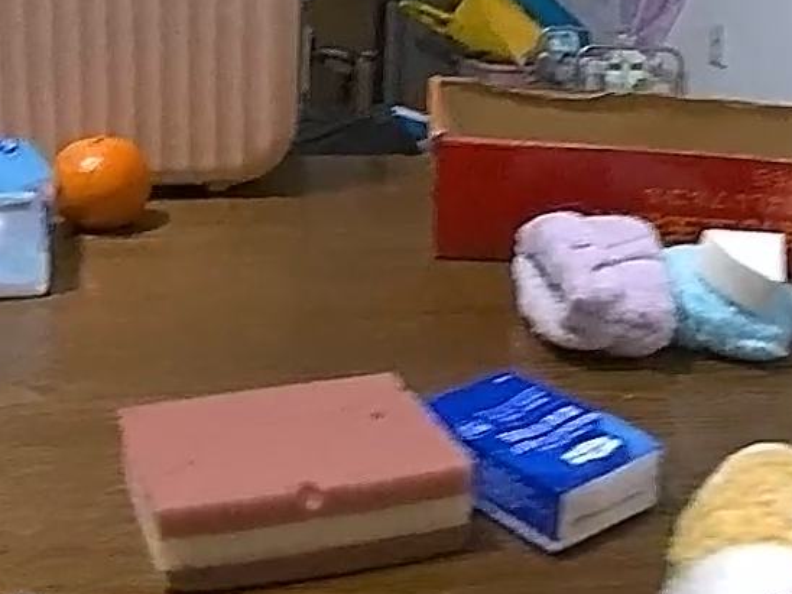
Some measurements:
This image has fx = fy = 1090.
Suppose two grippers wait at opposite side edges of the image. Which one, left or right, has the shorter reach to the pink layered sponge located at (252, 487)?
left
If an object sitting exactly at the photo's centre swapped places with the orange located at (99, 174), which way would the orange located at (99, 174) move, left or right?
right
Suppose I flip the picture like a mirror. Where does the orange located at (99, 174) land relative to the pink layered sponge located at (252, 487): left or right?
right
If a depth cutoff kept only the closer of the pink layered sponge located at (252, 487) and the orange located at (99, 174), would the pink layered sponge located at (252, 487) be cut out?
no
Counting pixel columns from the left edge, does the red cardboard box located at (693, 168) come after the middle column?
yes
Is the red cardboard box located at (693, 168) closer to the right or left edge of the photo?
right
